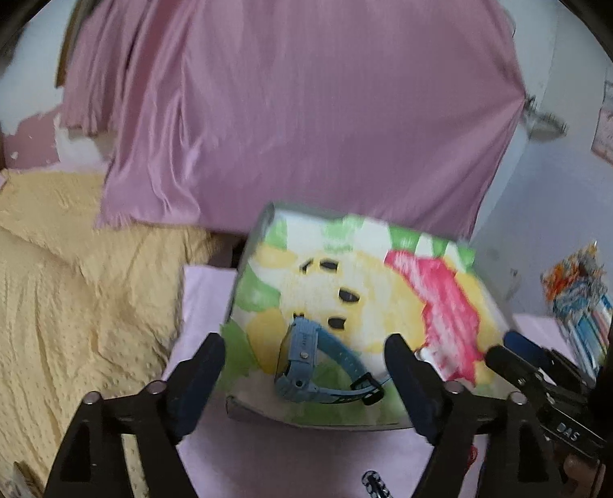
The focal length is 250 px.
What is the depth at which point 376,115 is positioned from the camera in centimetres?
79.1

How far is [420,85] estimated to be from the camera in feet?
2.38

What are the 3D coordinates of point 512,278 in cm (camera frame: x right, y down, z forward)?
(108.9, 12.4, 97.8)

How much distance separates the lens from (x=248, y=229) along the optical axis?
741 mm

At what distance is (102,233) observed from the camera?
1.850 ft

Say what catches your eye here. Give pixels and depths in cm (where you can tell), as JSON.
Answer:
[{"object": "yellow quilted blanket", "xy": [58, 293]}, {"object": "pink curtain", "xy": [309, 103], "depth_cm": 74.0}, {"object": "shallow box", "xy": [390, 289], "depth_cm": 28.1}, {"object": "silver chain", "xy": [380, 491]}, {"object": "blue watch", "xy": [309, 362], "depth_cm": 13.6}]

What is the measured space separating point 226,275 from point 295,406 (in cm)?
13.9

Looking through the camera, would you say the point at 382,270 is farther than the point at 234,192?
No

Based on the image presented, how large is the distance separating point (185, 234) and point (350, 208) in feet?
2.08

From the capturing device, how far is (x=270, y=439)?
0.12 m

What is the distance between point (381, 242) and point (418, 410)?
0.909 feet

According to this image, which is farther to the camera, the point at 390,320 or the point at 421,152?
the point at 421,152

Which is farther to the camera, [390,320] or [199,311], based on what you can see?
[390,320]

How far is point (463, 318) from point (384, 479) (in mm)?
237

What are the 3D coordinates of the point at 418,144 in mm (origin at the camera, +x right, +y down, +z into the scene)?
(443, -423, 860)

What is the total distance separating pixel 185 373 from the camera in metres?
0.07

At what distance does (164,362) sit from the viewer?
38.1 centimetres

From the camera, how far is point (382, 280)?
0.29 meters
